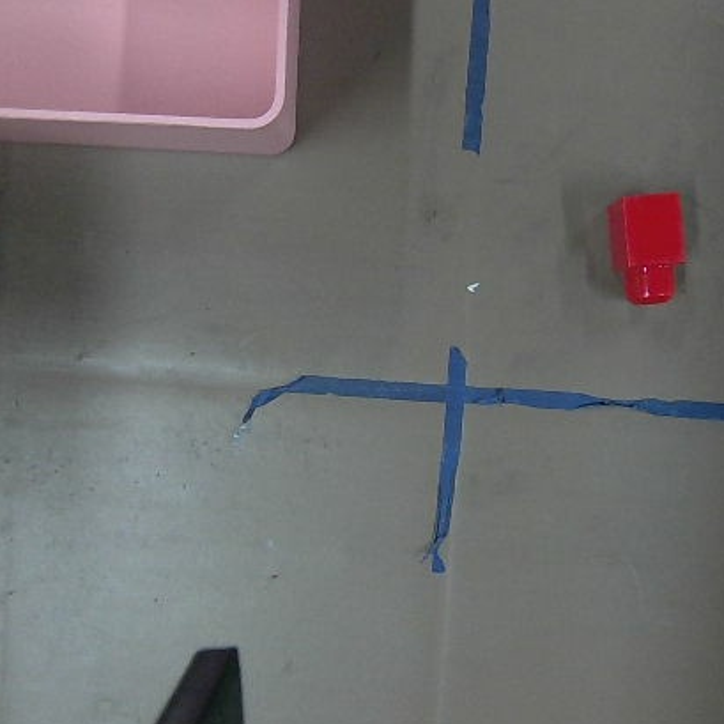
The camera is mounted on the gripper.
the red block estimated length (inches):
2.3
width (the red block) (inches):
1.5
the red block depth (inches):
16.8
